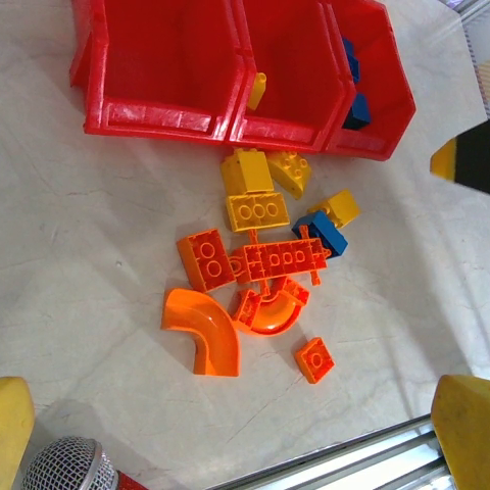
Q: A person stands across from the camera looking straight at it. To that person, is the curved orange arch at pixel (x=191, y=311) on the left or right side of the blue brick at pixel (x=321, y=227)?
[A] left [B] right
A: B
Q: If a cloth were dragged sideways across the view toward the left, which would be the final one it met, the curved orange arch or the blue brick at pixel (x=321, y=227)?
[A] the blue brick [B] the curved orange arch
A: B
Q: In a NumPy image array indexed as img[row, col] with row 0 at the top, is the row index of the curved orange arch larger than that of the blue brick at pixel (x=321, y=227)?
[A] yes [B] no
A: A
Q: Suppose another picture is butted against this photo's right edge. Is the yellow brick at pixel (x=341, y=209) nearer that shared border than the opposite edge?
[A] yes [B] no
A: A
